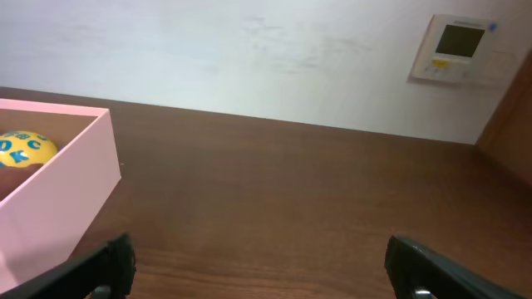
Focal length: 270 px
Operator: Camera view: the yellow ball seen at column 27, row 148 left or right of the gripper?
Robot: left
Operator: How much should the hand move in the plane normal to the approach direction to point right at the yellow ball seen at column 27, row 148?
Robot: left: 25.7 centimetres; down: 4.8 centimetres
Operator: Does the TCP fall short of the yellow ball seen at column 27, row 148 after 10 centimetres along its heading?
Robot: yes
